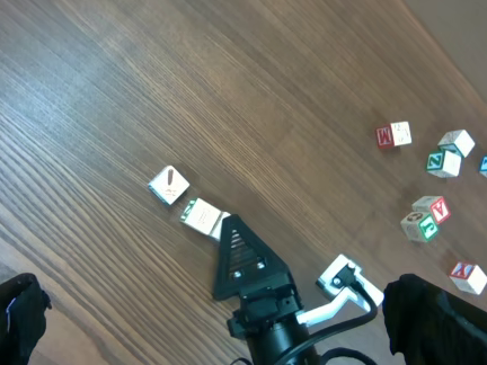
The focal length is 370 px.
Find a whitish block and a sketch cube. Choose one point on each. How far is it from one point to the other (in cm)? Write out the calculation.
Whitish block: at (470, 279), depth ≈ 50.2 cm
Sketch cube: at (419, 228), depth ≈ 48.5 cm
Gap across the image ≈ 11.1 cm
Depth gap = 50.2 - 48.5 = 1.7 cm
Distance = √(gap across the image² + depth gap²) = √(11.1² + 1.7²) = 11.2 cm
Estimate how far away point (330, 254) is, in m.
0.470
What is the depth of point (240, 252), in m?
0.325
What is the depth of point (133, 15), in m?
0.416
